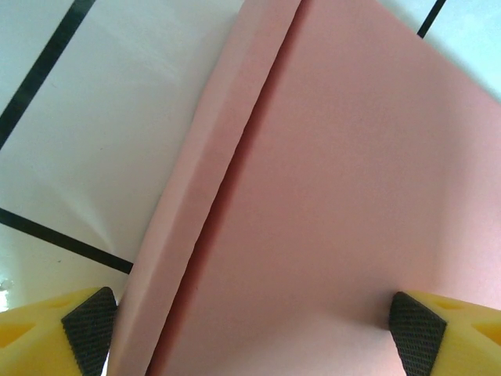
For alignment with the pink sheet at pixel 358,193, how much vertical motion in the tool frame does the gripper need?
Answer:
up by 3.2 centimeters
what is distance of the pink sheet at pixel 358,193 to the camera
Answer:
about 8.7 centimeters
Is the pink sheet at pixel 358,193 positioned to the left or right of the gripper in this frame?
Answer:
right
